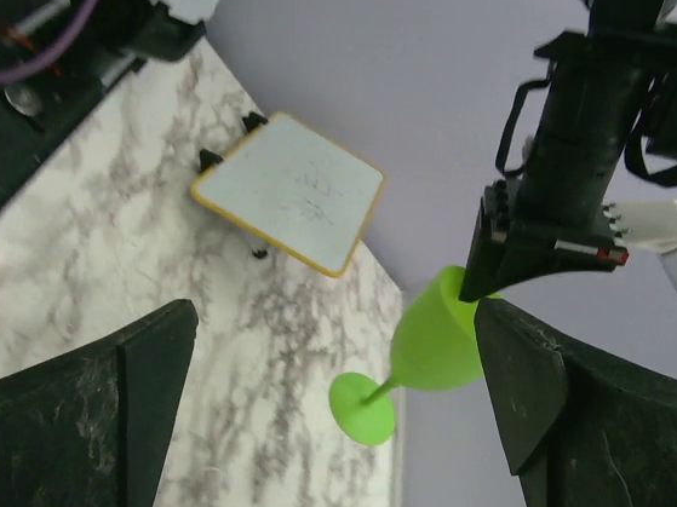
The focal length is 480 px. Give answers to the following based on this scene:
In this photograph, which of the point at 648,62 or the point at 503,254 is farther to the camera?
the point at 503,254

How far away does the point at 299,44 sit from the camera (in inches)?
29.37

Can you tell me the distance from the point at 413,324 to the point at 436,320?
25 mm

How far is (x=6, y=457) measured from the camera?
0.227 feet

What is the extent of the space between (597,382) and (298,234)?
1.720ft

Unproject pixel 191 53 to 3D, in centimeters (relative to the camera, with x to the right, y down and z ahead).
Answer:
(-20.7, -28.3, 67.6)

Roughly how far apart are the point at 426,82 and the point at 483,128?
0.438 ft

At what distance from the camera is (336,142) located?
0.873 m

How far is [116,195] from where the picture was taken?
504 mm

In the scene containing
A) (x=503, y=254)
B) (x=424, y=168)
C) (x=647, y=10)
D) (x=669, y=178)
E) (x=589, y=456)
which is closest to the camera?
(x=589, y=456)

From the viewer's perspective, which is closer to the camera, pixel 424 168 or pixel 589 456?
pixel 589 456

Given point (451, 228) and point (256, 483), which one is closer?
point (256, 483)

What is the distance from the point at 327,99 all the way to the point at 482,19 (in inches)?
10.82

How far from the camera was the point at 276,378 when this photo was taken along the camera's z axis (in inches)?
25.13

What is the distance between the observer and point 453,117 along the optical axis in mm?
806

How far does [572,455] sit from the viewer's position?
0.086 metres

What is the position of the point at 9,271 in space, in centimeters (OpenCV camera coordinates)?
(-26.7, 1.5, 39.4)

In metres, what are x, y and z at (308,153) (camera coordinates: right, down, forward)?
(-0.046, -0.155, 0.737)

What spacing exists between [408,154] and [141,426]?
811mm

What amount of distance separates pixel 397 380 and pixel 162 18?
14.66 inches

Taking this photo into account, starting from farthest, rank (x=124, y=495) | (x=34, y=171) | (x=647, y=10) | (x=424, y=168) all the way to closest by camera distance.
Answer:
(x=424, y=168) → (x=34, y=171) → (x=647, y=10) → (x=124, y=495)

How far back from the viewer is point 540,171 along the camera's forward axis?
312 millimetres

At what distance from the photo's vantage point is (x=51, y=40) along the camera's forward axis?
478 mm
